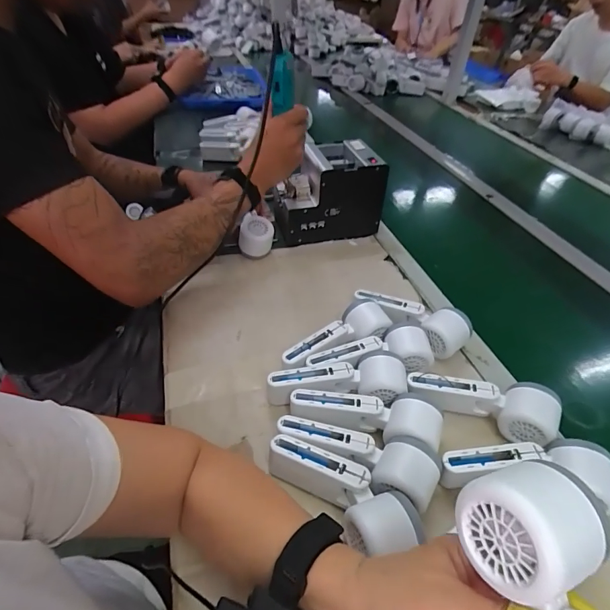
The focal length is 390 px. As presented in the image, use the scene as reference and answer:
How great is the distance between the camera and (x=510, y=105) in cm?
136.8

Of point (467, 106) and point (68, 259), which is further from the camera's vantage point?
point (467, 106)

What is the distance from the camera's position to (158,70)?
1.195m

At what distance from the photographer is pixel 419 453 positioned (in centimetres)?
38.4

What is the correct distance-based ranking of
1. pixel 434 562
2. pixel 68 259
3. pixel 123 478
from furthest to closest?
pixel 68 259 > pixel 123 478 > pixel 434 562

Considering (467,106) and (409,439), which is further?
(467,106)

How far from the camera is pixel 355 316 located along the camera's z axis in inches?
21.11

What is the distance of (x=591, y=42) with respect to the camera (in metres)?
1.418

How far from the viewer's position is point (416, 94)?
1.485 meters

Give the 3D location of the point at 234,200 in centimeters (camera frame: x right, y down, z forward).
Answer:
(-10.3, -15.1, 56.4)

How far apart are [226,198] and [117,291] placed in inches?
7.88

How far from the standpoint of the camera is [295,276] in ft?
2.199

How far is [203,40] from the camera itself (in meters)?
1.173

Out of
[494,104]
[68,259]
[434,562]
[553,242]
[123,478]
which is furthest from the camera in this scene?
[494,104]

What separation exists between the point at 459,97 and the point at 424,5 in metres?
0.786

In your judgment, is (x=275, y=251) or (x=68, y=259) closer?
(x=68, y=259)

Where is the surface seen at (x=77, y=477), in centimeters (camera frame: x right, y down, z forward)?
(-14.3, 10.9, 24.6)

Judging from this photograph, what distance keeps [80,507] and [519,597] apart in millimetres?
255

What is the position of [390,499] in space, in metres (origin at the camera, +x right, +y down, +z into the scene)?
(0.078, 0.178, 0.357)

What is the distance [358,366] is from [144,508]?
27.2 cm

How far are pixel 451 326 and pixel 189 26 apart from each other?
2.042 meters

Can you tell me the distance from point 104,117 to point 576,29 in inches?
67.26

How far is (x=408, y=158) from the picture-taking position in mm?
1264
